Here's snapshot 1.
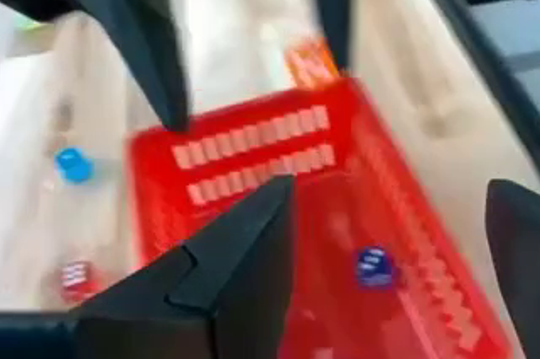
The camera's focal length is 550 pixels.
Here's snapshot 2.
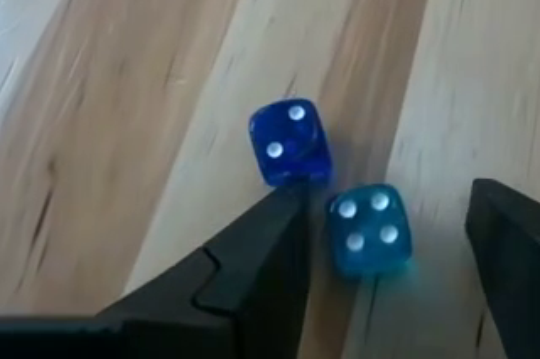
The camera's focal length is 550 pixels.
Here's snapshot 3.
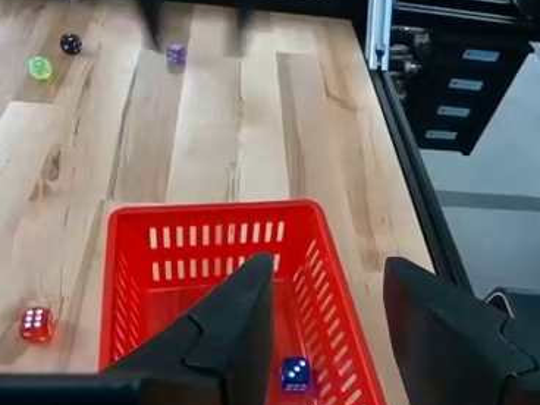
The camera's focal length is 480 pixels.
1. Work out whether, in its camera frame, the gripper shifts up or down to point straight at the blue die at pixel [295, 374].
down
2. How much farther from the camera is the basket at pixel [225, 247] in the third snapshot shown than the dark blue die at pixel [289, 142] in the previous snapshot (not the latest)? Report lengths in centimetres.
18.0
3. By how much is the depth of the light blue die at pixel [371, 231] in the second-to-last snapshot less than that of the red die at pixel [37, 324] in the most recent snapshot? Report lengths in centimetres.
15.3
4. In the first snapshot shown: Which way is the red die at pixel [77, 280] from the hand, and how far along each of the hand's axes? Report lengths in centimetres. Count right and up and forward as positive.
-13.5, -10.5, 11.7
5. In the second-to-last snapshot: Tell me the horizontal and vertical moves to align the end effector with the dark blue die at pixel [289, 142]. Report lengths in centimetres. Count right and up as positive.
-1.9, 1.9
